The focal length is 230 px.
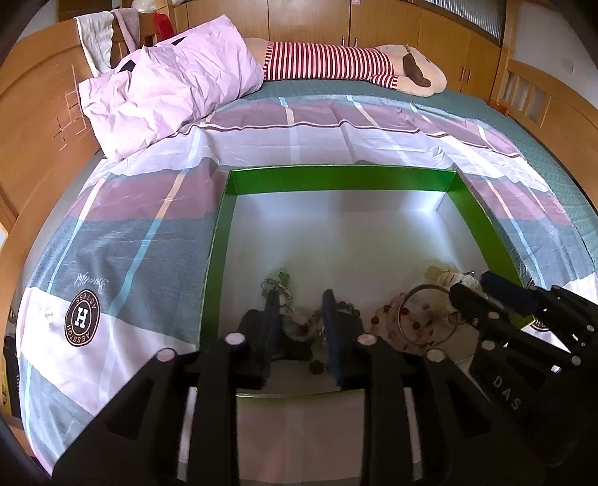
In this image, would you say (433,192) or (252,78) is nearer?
(433,192)

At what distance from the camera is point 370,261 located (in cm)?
24.0

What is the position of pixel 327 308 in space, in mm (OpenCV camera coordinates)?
(13, 33, 105)

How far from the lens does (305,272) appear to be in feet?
0.77

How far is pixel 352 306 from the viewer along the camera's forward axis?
0.21 metres

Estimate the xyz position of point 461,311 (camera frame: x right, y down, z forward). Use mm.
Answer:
(109, 49, 120)

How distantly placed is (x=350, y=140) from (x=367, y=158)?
65mm

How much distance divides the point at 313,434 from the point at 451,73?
5.280 feet

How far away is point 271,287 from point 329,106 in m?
0.50

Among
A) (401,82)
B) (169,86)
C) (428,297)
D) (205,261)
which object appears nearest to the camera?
(428,297)

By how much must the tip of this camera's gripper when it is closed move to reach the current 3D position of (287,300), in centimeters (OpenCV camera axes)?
(-1.1, 2.5, 8.4)

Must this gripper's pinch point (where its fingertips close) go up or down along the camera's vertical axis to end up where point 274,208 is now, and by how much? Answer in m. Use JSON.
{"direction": "up", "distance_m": 0.070}

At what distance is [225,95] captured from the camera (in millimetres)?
517

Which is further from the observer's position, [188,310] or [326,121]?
[326,121]

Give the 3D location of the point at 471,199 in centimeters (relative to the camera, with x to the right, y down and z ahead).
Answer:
(20.2, -4.5, 21.1)

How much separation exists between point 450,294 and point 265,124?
1.535 feet

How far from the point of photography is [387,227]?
0.27 m

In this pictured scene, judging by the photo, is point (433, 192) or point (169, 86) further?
point (169, 86)

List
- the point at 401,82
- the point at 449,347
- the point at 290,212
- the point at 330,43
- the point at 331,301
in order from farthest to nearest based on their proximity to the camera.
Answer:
the point at 330,43 → the point at 401,82 → the point at 290,212 → the point at 449,347 → the point at 331,301

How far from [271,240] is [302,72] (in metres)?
0.79

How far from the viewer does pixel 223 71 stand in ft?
1.60

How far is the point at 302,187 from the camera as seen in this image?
249mm

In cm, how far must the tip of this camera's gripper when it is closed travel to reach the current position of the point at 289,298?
8.9

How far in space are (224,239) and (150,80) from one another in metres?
0.50

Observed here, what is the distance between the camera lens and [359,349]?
74 millimetres

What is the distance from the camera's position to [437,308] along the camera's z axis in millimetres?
190

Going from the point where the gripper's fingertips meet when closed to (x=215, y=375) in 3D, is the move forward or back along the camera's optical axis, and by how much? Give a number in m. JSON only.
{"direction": "back", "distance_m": 0.072}
